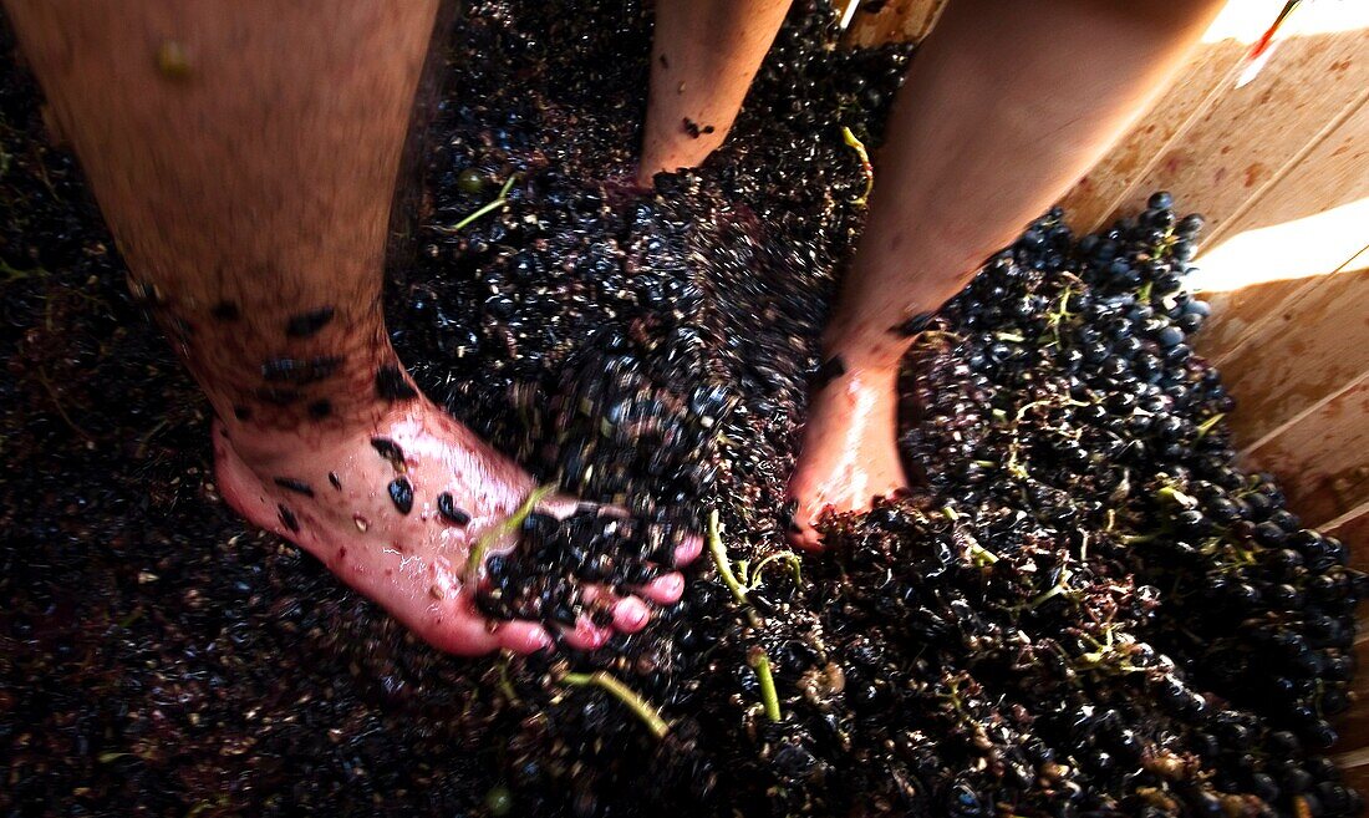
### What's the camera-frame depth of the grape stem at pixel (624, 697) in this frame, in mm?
420

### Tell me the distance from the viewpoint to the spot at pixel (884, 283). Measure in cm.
51.0

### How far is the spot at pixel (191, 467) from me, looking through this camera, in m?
0.465

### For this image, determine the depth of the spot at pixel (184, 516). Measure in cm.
46.1

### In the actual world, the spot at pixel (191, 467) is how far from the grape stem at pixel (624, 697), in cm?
23.4

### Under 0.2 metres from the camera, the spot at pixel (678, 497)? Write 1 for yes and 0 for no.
0

